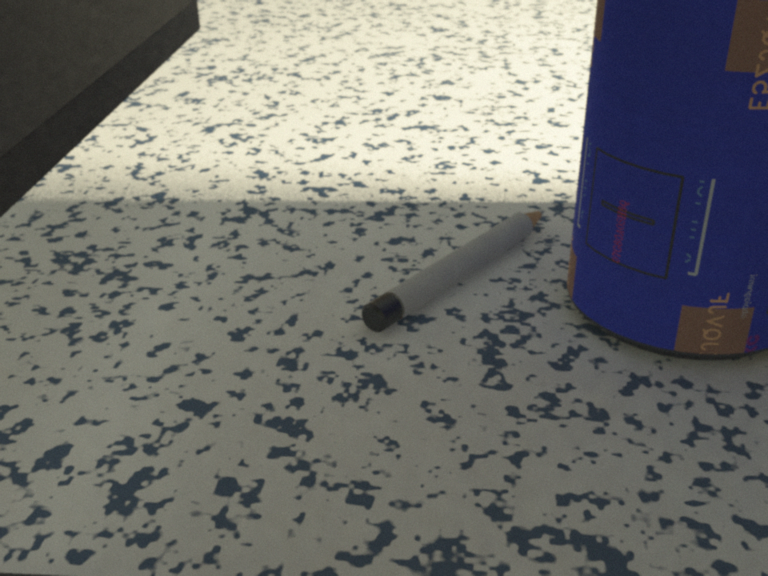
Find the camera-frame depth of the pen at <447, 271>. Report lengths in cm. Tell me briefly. Roughly 29.5 cm.
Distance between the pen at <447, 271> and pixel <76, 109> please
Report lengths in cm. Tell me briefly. They're about 13.3 cm apart.
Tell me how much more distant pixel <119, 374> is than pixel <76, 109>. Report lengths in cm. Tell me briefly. By about 4.8 cm.
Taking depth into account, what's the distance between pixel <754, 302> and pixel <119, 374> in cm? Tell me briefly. ~18.4 cm
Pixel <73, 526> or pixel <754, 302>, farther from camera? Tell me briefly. Pixel <754, 302> is deeper.
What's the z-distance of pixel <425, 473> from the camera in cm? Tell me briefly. Somewhere near 22.0 cm.
